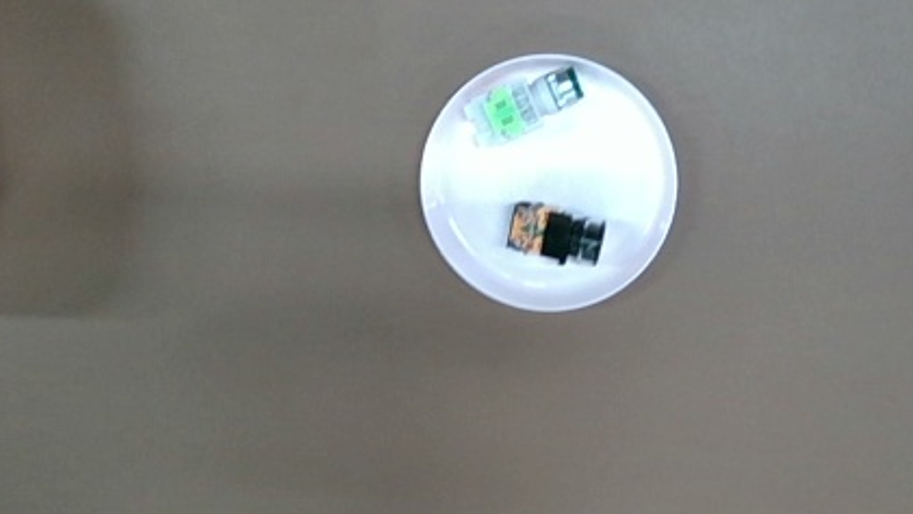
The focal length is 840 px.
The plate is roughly 18.4 cm across.
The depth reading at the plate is 61.6 cm.
